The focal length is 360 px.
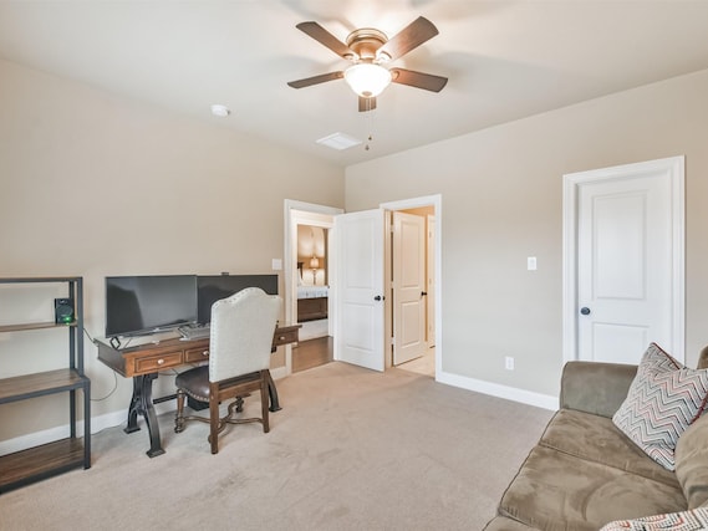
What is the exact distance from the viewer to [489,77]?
2543 millimetres

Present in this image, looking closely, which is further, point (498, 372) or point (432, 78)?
point (498, 372)

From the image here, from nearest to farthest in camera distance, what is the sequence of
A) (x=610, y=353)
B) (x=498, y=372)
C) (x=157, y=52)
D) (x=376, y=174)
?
(x=157, y=52) → (x=610, y=353) → (x=498, y=372) → (x=376, y=174)

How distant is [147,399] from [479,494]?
2.26 m

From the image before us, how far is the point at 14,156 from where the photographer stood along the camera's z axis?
2.52 meters

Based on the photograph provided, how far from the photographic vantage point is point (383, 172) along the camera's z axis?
14.6 ft

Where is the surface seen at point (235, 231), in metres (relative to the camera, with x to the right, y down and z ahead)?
(-1.21, -0.35, 3.73)

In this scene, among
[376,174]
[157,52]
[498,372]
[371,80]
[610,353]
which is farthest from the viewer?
[376,174]

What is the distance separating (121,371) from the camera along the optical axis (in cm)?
244

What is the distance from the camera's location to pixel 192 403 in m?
3.33

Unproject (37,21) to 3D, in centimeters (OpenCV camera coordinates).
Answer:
(-177, -137, 209)

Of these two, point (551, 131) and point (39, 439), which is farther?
point (551, 131)

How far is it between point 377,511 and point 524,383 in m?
2.06

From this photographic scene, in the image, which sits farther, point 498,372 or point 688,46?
point 498,372

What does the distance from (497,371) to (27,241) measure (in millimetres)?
3965

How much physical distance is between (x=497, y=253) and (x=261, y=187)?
101 inches

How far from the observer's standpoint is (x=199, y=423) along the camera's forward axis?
2975 millimetres

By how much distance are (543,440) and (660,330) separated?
6.04ft

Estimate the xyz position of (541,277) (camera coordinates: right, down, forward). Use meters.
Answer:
(1.70, 0.11, 3.16)

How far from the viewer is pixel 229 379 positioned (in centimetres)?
266

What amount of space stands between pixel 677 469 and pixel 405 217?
3730mm

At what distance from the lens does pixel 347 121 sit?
3.37 metres

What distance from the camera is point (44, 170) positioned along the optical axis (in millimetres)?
2637
